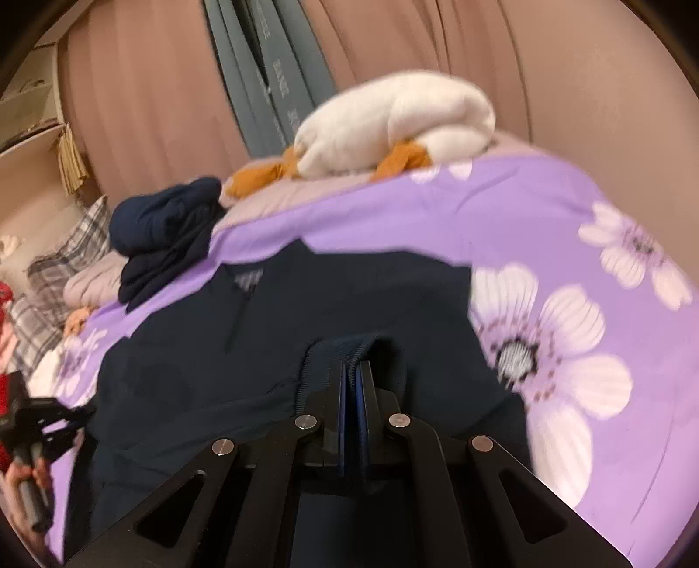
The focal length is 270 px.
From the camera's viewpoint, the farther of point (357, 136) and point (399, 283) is point (357, 136).
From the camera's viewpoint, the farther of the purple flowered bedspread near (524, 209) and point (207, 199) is point (207, 199).
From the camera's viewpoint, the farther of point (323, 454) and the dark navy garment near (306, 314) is the dark navy garment near (306, 314).
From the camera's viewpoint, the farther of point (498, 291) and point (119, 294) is point (119, 294).
